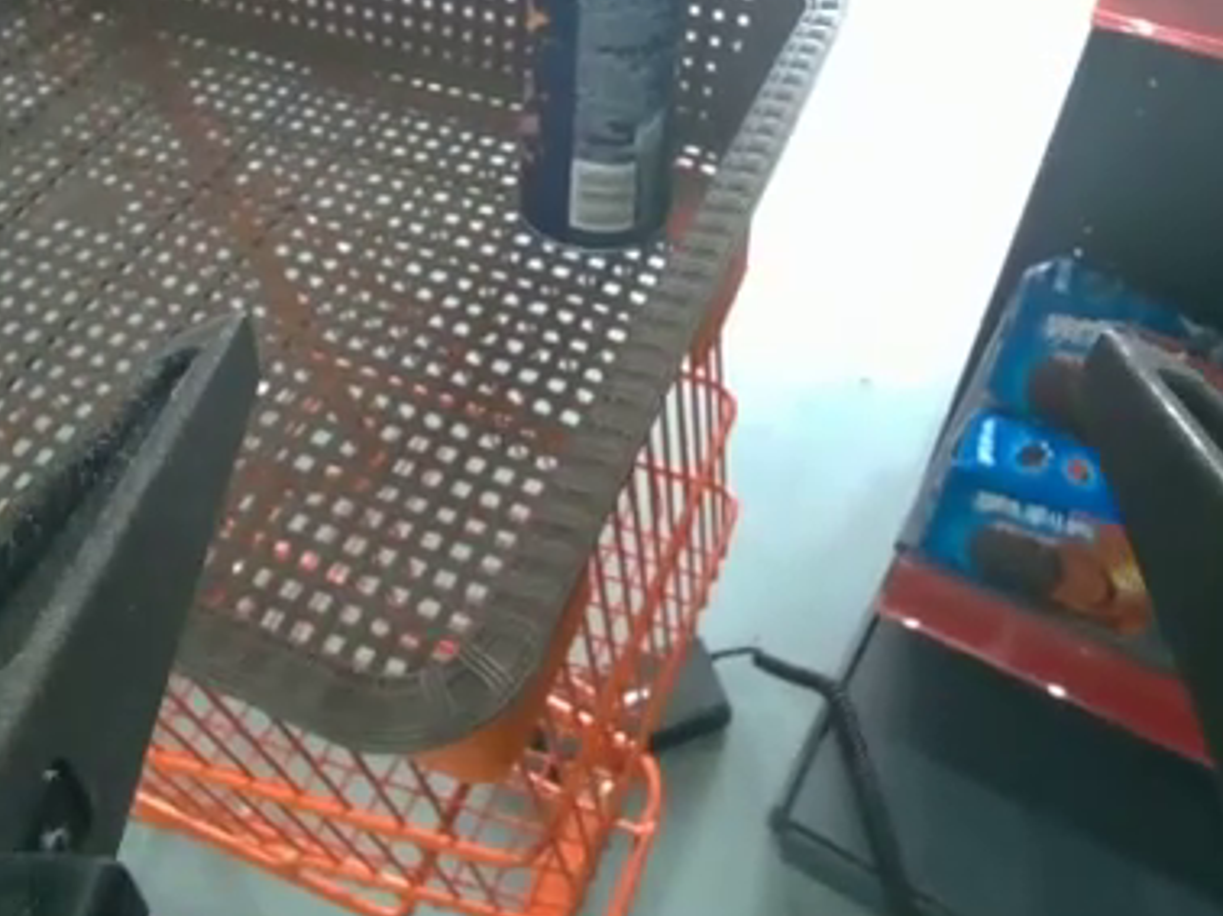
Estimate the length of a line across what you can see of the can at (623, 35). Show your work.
True size ≈ 5.2 cm
Endpoints: (528, 35), (681, 35)
Size in the image = 681 - 528 = 153 px
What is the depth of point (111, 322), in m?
0.419
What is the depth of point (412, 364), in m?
0.406
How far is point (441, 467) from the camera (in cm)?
37.3
